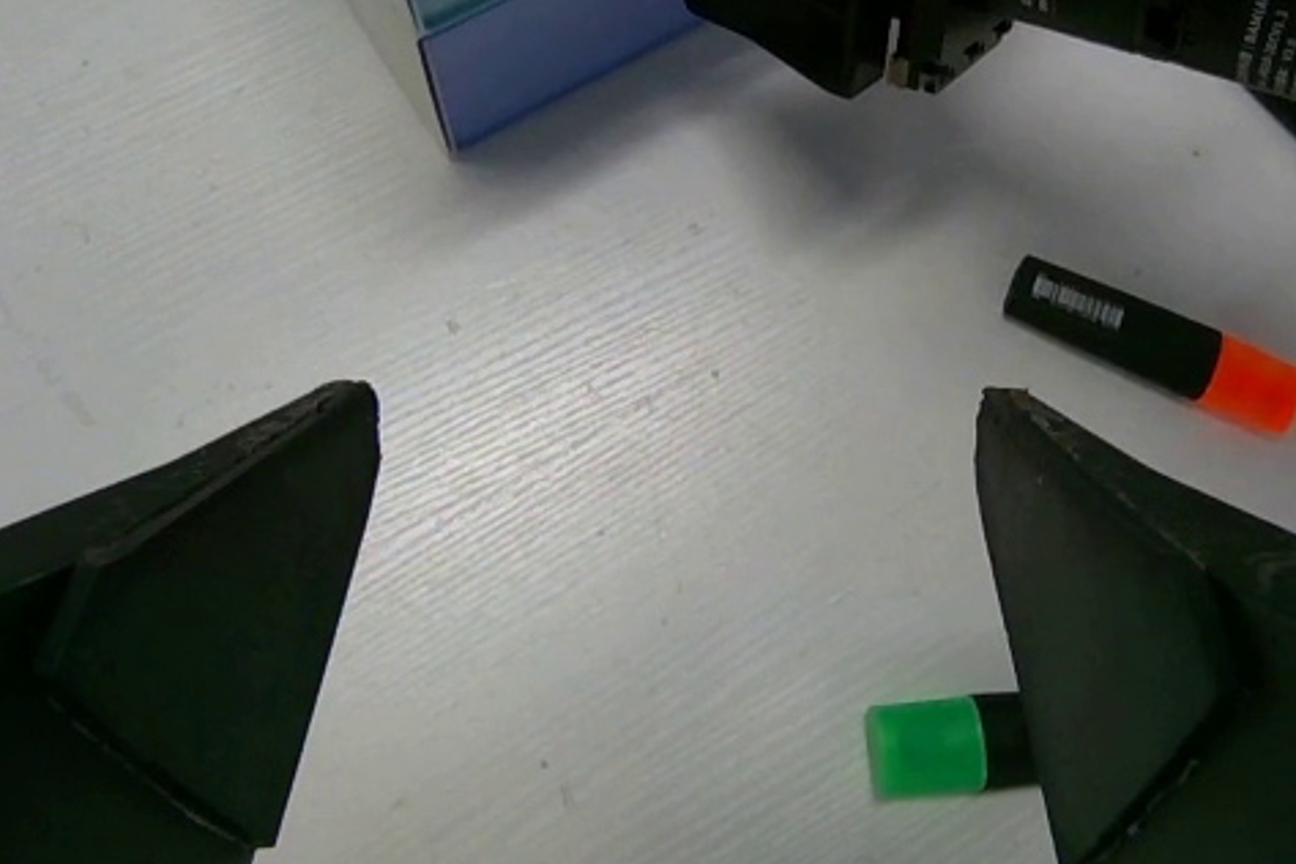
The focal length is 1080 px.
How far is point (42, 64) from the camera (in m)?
0.375
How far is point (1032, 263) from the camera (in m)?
0.379
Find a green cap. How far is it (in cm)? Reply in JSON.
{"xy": [928, 745], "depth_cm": 31.7}
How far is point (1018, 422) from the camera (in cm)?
12.8
